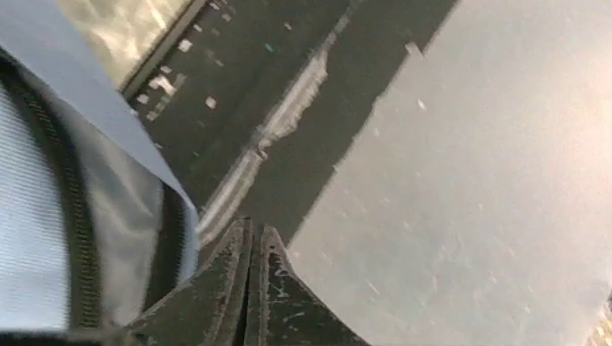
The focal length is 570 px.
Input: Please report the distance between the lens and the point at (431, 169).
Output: 37.9 cm
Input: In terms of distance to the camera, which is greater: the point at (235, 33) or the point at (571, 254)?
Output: the point at (571, 254)
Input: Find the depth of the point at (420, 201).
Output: 37.7 cm
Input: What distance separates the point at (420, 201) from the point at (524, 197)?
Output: 12.2 cm
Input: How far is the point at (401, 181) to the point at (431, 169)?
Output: 2.9 cm
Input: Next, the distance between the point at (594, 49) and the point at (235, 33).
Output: 34.1 cm
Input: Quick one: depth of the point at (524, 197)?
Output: 45.3 cm
